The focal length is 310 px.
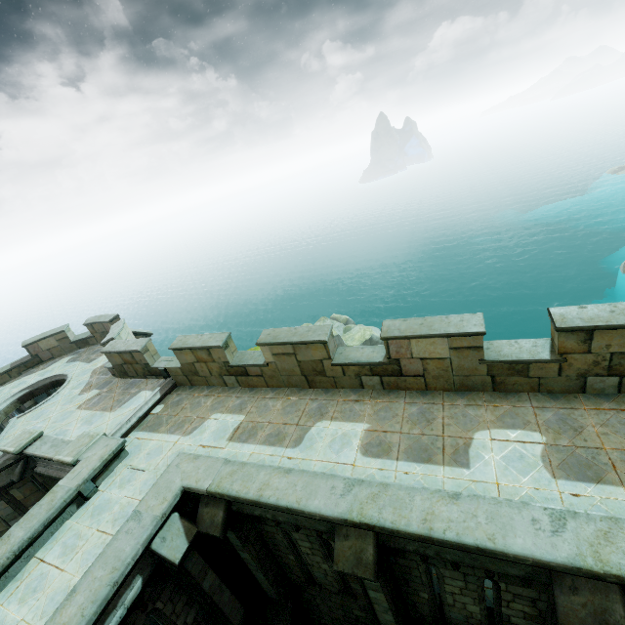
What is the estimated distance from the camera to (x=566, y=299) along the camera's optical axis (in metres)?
50.8

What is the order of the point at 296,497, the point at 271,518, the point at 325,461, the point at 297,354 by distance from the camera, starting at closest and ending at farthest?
the point at 296,497
the point at 271,518
the point at 325,461
the point at 297,354

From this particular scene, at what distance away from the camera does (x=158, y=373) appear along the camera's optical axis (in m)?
12.2

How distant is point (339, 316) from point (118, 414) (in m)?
28.2

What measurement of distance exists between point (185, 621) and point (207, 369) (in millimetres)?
6427

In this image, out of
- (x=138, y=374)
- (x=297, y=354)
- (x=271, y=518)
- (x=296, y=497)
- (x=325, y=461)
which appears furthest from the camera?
(x=138, y=374)

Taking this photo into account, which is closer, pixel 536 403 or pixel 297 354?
pixel 536 403

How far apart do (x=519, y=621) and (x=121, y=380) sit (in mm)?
14321

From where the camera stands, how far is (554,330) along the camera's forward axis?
6.73 meters

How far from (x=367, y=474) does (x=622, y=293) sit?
4636 centimetres

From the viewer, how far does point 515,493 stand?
5.53 metres

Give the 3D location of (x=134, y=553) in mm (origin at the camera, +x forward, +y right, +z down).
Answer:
(5988, -3415, 4613)

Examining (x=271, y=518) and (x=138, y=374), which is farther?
(x=138, y=374)

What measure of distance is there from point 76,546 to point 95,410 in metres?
5.49

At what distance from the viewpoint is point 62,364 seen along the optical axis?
55.4 ft

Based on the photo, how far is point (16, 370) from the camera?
1716 cm

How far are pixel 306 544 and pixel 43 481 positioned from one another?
398 inches

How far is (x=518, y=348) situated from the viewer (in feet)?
23.5

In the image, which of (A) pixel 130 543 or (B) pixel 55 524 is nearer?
(A) pixel 130 543

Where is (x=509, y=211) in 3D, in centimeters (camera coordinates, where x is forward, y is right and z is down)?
(7825, 4927, -2531)

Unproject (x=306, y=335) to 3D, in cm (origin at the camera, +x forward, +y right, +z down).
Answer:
(891, -18, 65)

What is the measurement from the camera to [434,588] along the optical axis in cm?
662

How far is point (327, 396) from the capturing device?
9.16m
